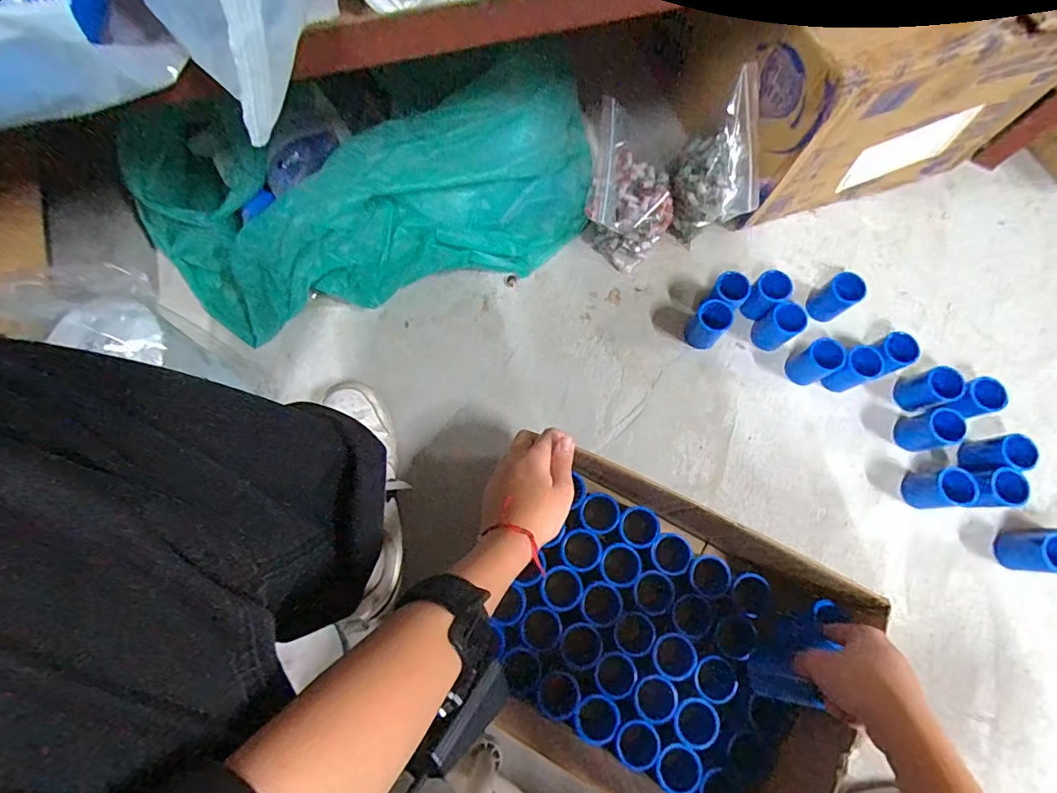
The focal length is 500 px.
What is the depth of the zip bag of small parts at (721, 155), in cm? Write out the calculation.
Opposite edges: (754, 62), (685, 245)
Real size ≈ 21.6 cm
Size in pixels = √((754 - 685)² + (245 - 62)²) = 196 px
Distance from the camera = focal length × real size / size in pixels = 500 × 21.6 / 196 = 55.1 cm
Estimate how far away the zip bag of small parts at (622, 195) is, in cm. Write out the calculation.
Opposite edges: (632, 118), (612, 266)
Real size ≈ 17.1 cm
Size in pixels = √((632 - 612)² + (266 - 118)²) = 149 px
Distance from the camera = focal length × real size / size in pixels = 500 × 17.1 / 149 = 57.4 cm
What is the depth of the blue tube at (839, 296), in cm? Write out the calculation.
Opposite edges: (808, 314), (862, 278)
Real size ≈ 7.5 cm
Size in pixels = √((862 - 808)² + (314 - 278)²) = 65 px
Distance from the camera = focal length × real size / size in pixels = 500 × 7.5 / 65 = 57.7 cm
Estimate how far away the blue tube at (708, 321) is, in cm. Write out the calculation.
Opposite edges: (724, 301), (690, 346)
Real size ≈ 6.5 cm
Size in pixels = √((724 - 690)² + (346 - 301)²) = 56 px
Distance from the camera = focal length × real size / size in pixels = 500 × 6.5 / 56 = 58.0 cm
